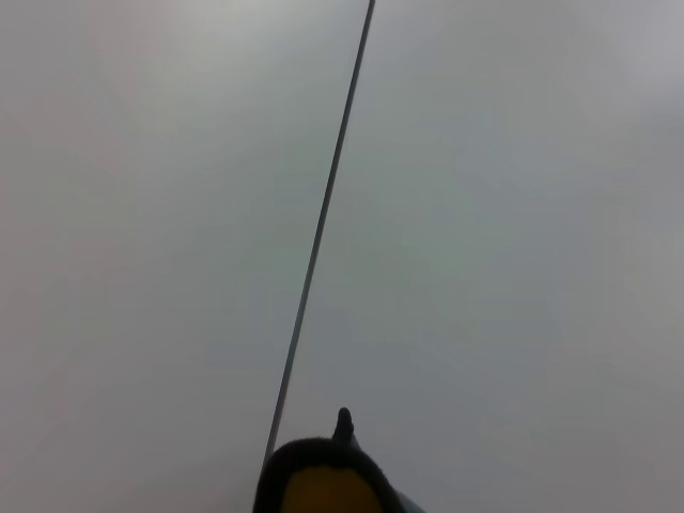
Checking pixel [22, 420] against pixel [548, 329], the farther from the camera turns out to be pixel [548, 329].
From pixel [22, 420] to pixel [291, 331] it is 16 cm.
Pixel [78, 321] and pixel [532, 344] sit about 30 cm from each other.
The photo places pixel [356, 264] at a depth of 44 cm.
Going straight from pixel [356, 264] to pixel [406, 425] covers 11 cm.
The distance between the lens and pixel [532, 344] is 47 cm.
The distance between the camera and pixel [406, 425] comes out to 41 cm.
